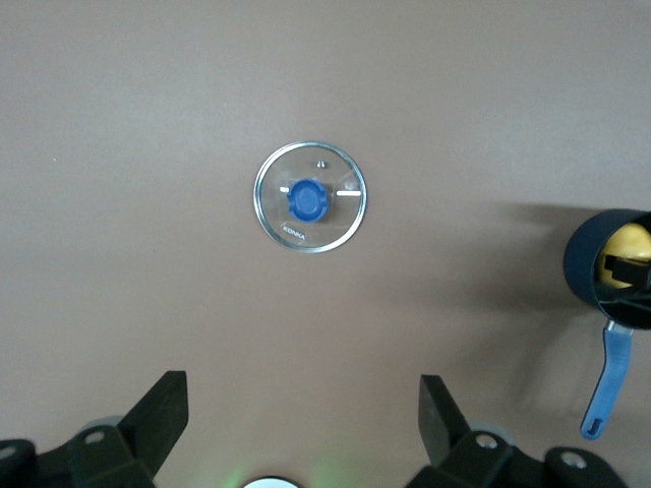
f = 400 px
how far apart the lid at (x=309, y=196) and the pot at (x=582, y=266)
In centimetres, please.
40.3
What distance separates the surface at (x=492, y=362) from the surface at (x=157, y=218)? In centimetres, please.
59.9
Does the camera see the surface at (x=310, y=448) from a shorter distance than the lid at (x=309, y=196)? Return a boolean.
False
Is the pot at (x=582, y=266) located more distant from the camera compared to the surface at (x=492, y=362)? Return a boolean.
False
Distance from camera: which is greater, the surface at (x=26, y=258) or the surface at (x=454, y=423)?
surface at (x=26, y=258)
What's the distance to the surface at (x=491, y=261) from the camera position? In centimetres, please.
62.5
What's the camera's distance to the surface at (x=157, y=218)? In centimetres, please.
62.6
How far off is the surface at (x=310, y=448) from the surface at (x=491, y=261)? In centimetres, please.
44.9
